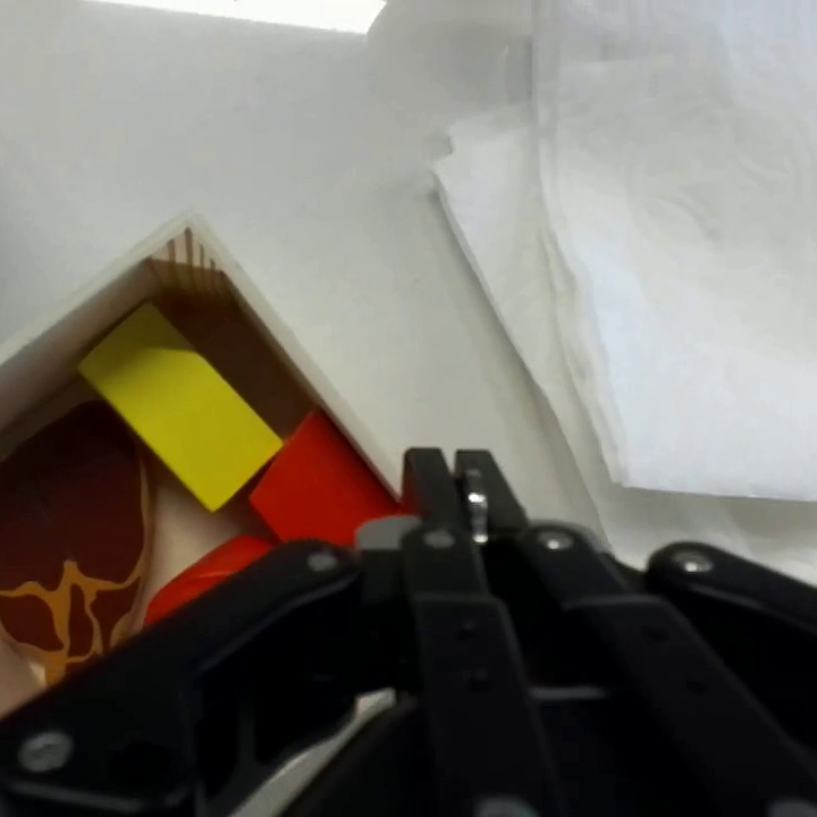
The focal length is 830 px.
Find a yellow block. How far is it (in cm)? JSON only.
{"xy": [144, 367], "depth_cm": 24.5}
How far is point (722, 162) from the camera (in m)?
0.267
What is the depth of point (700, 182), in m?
0.268
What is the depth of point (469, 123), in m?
0.281
